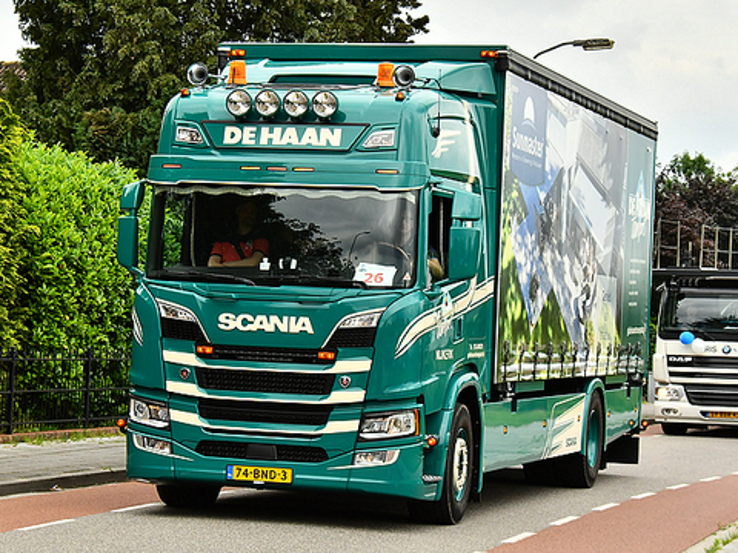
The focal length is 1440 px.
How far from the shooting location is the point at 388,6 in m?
44.8

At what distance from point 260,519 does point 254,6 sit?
28459mm

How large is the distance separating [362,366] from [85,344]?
9799mm

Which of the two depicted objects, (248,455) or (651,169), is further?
(651,169)

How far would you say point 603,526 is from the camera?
41.7 feet

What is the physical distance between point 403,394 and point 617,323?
6.94m

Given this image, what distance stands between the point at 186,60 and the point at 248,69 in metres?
25.5

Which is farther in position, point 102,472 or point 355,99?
point 102,472

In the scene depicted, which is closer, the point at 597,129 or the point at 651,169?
the point at 597,129

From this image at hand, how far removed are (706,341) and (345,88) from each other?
55.2ft

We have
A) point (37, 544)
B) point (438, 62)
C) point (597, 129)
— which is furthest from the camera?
point (597, 129)

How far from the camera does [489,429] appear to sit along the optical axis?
12.6 m

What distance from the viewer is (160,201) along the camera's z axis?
456 inches

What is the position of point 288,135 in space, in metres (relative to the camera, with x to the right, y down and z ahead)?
(-0.64, -1.11, 11.37)

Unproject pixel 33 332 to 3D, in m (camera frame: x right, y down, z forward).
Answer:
(-4.47, 0.75, 19.04)

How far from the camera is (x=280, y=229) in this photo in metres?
11.2

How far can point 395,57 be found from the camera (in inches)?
517

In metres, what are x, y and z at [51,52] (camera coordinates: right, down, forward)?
(-8.90, -6.27, 40.05)

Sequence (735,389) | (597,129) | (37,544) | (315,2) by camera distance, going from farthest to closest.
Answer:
(315,2)
(735,389)
(597,129)
(37,544)

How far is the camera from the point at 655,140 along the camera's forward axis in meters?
19.3

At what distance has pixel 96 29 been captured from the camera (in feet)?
130

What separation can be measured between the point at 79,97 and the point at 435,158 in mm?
28524

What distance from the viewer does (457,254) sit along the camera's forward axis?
36.7ft
